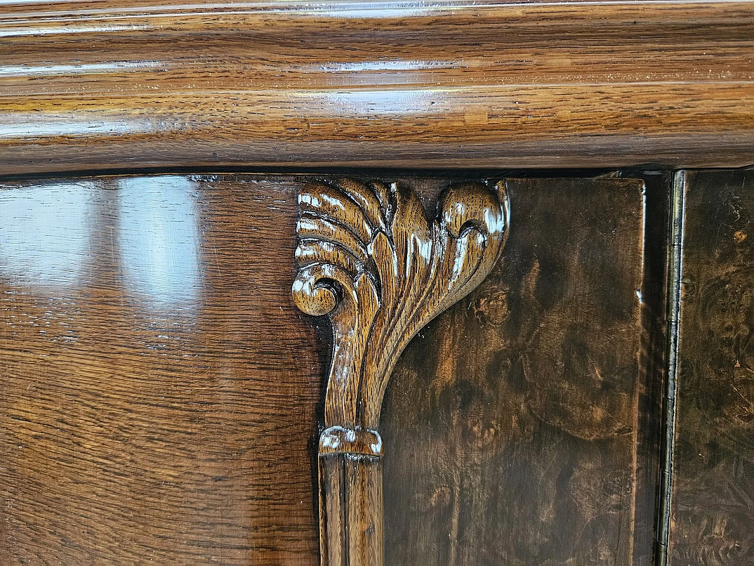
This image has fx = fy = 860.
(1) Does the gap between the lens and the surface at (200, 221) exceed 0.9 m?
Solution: No
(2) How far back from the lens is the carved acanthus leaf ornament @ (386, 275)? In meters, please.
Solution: 0.391
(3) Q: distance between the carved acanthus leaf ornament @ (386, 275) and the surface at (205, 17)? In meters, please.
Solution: 0.134
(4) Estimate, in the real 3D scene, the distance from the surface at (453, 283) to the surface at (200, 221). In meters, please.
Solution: 0.121
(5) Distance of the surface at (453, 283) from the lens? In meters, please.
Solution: 0.386
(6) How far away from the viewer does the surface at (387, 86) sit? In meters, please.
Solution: 0.351
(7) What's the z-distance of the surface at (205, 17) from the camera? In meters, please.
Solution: 0.346
